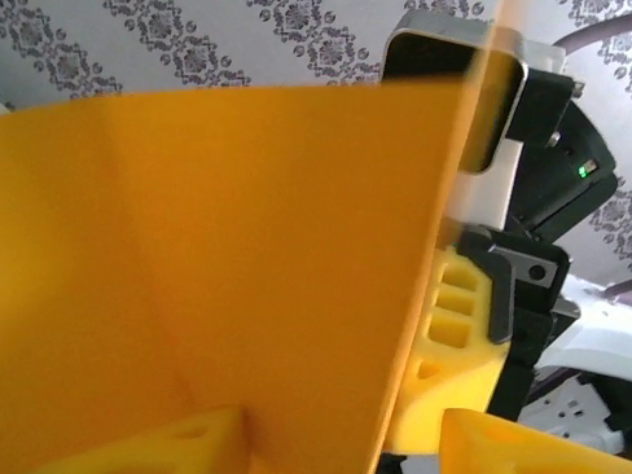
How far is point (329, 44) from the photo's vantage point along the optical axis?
648 mm

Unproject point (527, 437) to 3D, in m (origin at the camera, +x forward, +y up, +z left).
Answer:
(0.076, -0.031, -0.033)

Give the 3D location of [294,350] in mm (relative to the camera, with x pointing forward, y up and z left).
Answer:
(90, -20, 4)

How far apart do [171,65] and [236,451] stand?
0.677 m

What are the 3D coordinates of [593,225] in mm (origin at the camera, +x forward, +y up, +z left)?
(694, 15, -390)

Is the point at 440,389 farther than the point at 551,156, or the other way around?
the point at 551,156

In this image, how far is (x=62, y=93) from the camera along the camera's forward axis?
2.351 feet

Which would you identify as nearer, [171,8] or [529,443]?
[529,443]

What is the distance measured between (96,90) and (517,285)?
67.8 centimetres

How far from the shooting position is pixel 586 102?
637 mm

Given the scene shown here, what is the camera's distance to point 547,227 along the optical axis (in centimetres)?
26.0

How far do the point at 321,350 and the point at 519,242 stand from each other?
12.6cm

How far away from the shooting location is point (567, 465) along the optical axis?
0.069 meters

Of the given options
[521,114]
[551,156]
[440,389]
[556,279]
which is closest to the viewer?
[440,389]

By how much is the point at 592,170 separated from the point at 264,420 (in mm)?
210

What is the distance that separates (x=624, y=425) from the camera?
40.5 cm

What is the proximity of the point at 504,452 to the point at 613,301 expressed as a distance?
33.5 centimetres

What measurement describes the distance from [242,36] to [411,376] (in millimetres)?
623

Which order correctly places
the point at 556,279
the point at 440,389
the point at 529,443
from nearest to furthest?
the point at 529,443 → the point at 440,389 → the point at 556,279

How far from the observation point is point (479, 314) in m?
0.137

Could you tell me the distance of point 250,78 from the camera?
2.218ft

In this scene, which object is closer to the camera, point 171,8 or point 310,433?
point 310,433

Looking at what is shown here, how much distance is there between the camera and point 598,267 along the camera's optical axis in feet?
2.349
